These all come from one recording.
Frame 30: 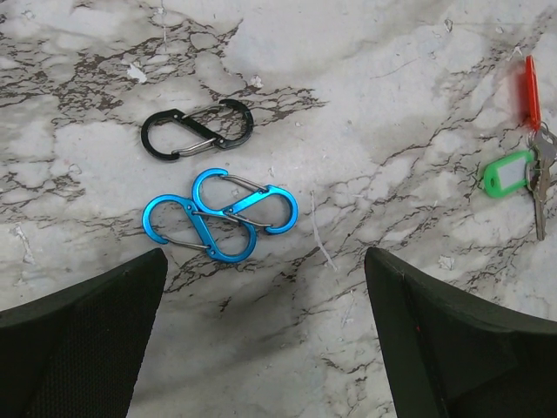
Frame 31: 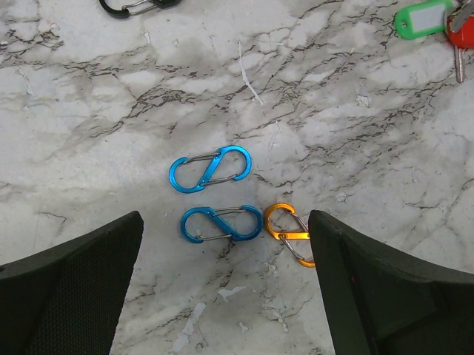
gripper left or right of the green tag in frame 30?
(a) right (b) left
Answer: b
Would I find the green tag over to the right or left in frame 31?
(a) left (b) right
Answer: b
